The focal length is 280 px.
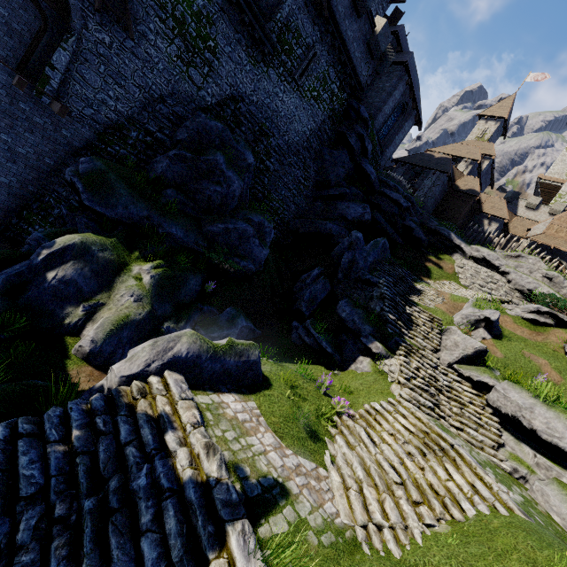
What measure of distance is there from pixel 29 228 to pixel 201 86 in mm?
11061

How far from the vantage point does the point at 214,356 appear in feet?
22.9

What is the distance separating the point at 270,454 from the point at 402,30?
118 feet

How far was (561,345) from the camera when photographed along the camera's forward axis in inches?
595

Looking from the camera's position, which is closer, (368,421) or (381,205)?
(368,421)

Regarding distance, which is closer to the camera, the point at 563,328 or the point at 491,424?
the point at 491,424

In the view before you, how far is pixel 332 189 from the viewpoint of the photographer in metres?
23.5

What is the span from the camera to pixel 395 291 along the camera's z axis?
1584cm

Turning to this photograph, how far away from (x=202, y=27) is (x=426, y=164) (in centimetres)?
2752

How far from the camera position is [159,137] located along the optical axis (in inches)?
569

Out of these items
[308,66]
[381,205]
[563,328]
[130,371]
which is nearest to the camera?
[130,371]

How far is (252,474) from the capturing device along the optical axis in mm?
5234

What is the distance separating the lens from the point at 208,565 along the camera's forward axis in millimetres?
3660

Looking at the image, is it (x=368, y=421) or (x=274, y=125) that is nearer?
(x=368, y=421)

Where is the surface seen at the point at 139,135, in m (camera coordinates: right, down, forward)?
(-7.20, -7.43, 14.19)

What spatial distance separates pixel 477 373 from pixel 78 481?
1333 cm

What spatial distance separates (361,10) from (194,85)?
12236 millimetres

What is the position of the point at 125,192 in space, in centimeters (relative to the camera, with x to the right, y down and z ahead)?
(-634, -364, 1137)

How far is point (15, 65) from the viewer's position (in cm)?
1480

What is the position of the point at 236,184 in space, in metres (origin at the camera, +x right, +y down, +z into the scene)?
(-2.47, -5.24, 15.05)

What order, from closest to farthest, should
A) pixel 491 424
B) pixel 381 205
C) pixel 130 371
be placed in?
1. pixel 130 371
2. pixel 491 424
3. pixel 381 205

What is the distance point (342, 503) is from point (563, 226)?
122 feet

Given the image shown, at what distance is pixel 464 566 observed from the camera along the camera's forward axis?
4.68 m
